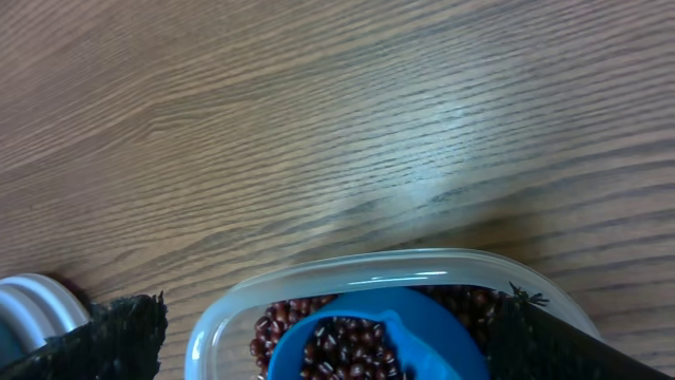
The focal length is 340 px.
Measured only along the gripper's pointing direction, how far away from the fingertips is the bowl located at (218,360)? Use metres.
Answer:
0.035 m forward.
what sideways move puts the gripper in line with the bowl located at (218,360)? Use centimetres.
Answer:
Maybe 5.2 cm left.
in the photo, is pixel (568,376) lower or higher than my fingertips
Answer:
In the photo, pixel (568,376) appears lower than the fingertips.
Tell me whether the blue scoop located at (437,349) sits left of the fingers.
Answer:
nope
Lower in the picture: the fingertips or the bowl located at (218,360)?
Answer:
In the picture, the bowl located at (218,360) appears lower than the fingertips.
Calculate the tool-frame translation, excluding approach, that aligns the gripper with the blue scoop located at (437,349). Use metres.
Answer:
Move the gripper 0.033 m right and 0.022 m down.
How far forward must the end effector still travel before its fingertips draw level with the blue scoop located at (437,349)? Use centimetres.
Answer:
About 0.7 cm, forward only.
